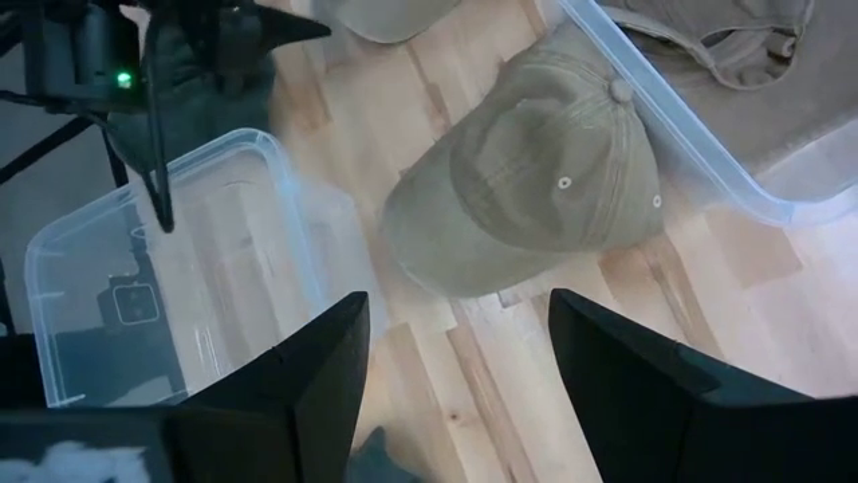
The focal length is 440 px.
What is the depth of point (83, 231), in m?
0.35
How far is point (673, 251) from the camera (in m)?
0.34
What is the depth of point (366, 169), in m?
0.43
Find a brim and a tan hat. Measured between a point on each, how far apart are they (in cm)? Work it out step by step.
Brim: pixel (463, 266), depth ~ 35.7 cm
Tan hat: pixel (528, 189), depth ~ 30.9 cm
Difference in the image plane ~ 7.1 cm
Depth difference = 35.7 - 30.9 = 4.8 cm
Straight-line distance = sqrt(difference in the image plane**2 + depth difference**2) = sqrt(7.1**2 + 4.8**2) = 8.6 cm
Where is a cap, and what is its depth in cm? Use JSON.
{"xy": [740, 35], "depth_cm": 31.2}
